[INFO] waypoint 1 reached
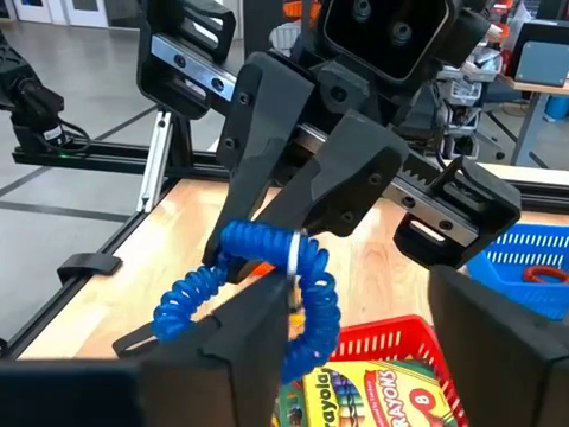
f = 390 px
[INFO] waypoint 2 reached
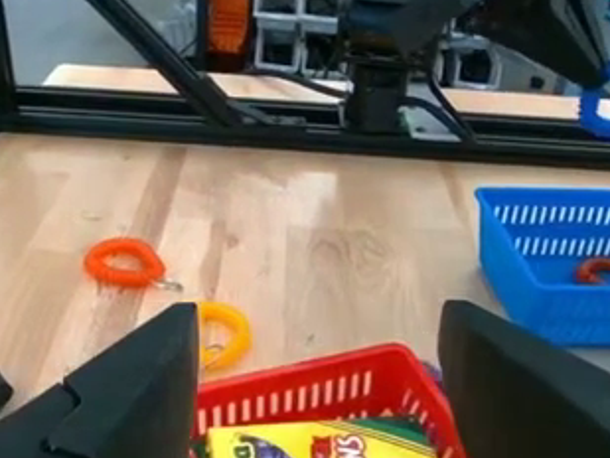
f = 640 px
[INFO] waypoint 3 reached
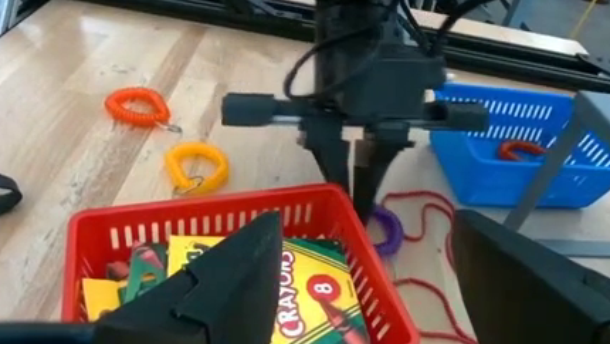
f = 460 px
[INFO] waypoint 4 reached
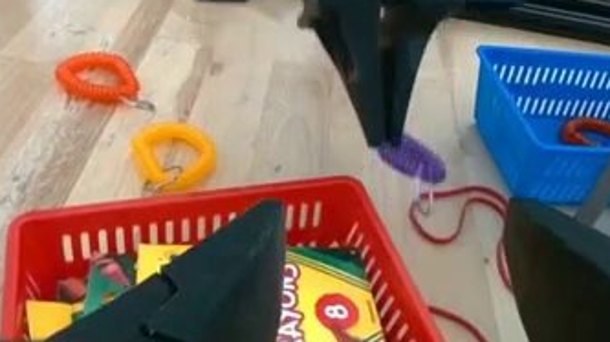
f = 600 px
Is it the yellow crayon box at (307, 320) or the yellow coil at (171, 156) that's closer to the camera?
the yellow crayon box

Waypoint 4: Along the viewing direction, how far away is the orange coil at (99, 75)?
412 mm

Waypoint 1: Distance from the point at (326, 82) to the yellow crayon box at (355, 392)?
202 mm

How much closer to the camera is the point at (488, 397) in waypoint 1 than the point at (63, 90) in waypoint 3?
338 mm

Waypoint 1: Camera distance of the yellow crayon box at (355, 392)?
255 mm

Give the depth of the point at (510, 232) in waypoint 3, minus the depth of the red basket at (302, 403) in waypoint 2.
-216 mm

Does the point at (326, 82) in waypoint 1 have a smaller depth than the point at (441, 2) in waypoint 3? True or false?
true

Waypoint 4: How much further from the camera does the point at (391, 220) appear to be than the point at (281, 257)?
255 mm

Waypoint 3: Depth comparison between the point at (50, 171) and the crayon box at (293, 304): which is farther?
the point at (50, 171)

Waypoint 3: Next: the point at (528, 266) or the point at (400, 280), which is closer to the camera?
the point at (528, 266)

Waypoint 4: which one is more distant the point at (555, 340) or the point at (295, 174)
the point at (295, 174)

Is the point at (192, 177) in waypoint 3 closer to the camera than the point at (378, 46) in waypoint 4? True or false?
false

